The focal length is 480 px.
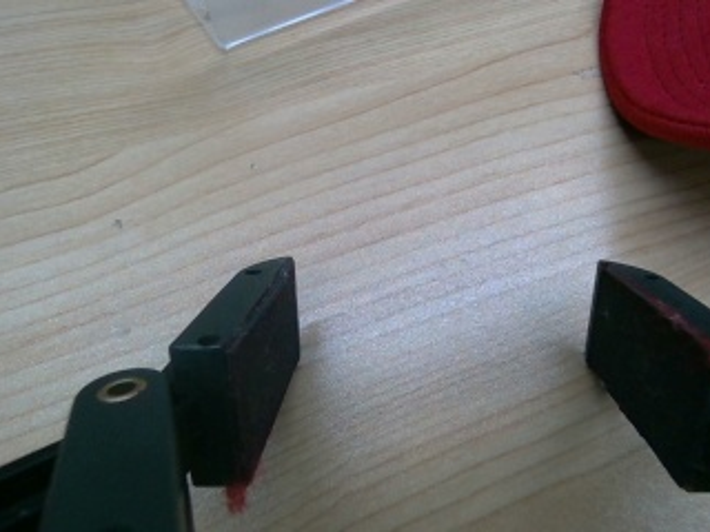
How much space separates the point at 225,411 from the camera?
0.253 ft

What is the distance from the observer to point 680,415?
8.0 cm

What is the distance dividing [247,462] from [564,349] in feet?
0.375

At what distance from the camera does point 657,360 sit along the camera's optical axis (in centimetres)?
8.6

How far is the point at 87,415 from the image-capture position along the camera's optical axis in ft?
0.219

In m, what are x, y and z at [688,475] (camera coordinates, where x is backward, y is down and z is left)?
(-0.079, 0.037, -0.058)

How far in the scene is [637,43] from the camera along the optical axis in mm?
190

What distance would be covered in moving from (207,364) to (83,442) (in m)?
0.018

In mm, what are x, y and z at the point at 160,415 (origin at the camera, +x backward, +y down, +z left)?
(-66, 20, 26)

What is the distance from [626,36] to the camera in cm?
19.2

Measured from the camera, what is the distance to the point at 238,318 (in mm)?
83

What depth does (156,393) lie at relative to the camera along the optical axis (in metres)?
0.071

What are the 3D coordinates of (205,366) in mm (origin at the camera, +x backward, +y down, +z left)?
(-74, 15, 22)

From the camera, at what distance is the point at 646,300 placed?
9.0 cm
